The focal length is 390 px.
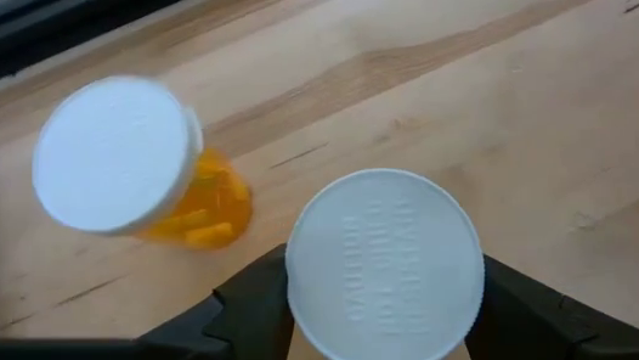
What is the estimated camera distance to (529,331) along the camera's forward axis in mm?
66

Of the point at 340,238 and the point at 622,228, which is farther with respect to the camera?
the point at 622,228

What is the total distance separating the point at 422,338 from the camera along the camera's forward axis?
0.082 metres

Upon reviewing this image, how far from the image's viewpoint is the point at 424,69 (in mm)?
177

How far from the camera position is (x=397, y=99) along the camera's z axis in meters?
0.175

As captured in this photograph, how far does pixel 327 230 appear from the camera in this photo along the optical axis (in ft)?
0.301

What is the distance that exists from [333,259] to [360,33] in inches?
5.21

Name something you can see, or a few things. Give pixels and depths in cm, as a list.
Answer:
- tipped bottle [130, 163]: 10.6 cm
- capped bottle [384, 271]: 8.7 cm

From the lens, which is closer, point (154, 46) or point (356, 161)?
point (356, 161)

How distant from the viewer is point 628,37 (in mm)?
167

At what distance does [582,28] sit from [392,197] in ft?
0.488

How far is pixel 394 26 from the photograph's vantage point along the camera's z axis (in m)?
0.186

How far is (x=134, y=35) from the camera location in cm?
20.7

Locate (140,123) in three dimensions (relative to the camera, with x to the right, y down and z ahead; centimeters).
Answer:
(-4.8, -1.5, 10.9)

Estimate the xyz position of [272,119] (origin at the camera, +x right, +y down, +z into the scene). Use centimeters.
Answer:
(-2.1, -2.7, 18.2)

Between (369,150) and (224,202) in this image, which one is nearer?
(224,202)

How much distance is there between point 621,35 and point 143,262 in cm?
23.3

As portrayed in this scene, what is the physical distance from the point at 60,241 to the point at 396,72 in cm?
16.9
